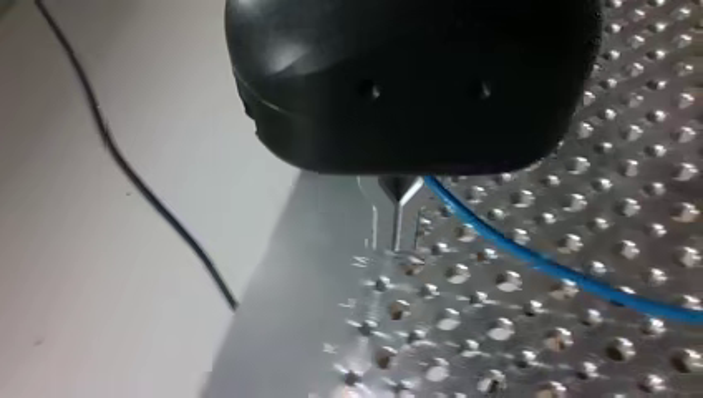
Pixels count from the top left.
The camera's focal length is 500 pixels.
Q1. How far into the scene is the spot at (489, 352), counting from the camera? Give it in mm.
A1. It's 187mm away.

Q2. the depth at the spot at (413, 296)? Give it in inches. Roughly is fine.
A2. Maybe 8in.

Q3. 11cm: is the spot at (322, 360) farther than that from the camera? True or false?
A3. True

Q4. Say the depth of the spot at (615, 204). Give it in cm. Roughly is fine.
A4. It's about 21cm away.

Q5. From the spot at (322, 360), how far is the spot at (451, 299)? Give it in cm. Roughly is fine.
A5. Looks like 6cm.

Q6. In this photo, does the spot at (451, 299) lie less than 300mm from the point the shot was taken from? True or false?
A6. True

